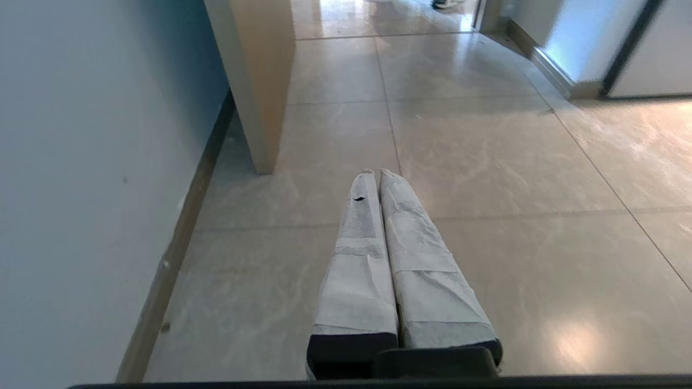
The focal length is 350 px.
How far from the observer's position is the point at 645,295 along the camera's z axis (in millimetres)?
790

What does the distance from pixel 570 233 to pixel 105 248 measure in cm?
104.8

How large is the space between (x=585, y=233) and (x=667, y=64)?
804 millimetres

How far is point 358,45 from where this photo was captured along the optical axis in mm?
1735

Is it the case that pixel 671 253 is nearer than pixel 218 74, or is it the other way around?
pixel 671 253

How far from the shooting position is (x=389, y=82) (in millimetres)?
1483

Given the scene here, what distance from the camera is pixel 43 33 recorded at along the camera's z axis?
0.509 meters

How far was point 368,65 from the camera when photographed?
62.51 inches

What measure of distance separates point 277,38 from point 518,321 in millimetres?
1158

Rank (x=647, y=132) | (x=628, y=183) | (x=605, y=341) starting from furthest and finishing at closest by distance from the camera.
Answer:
(x=647, y=132), (x=628, y=183), (x=605, y=341)

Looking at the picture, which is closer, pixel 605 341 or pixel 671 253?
pixel 605 341

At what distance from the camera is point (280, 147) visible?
1189mm

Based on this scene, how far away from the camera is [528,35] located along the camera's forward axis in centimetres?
159.6

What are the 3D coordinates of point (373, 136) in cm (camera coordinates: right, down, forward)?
(9.0, -21.8, 122.2)

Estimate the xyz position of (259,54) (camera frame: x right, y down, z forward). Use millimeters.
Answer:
(-242, -403, 969)

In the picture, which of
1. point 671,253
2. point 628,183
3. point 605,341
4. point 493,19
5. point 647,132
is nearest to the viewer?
point 605,341

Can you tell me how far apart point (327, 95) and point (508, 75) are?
773mm

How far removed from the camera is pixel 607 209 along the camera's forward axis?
966 millimetres

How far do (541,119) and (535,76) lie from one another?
13.08 inches

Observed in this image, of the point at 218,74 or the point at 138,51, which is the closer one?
the point at 138,51

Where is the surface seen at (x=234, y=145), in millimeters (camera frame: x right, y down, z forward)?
(-385, -188, 1204)

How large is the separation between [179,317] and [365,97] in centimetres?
101.5

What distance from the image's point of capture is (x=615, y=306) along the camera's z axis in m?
0.774
